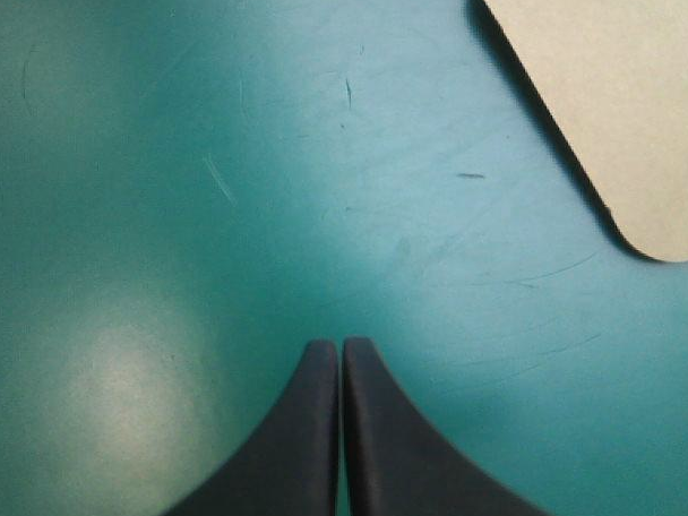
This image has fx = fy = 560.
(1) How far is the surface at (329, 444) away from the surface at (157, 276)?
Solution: 4.8in.
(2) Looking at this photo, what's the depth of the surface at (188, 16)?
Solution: 7.6in.
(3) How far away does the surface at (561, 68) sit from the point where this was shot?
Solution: 7.4in.
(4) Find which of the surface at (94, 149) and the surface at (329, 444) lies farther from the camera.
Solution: The surface at (94, 149).
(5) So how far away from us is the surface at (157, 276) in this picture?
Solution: 7.4in.
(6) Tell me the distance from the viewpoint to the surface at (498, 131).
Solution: 7.4in.
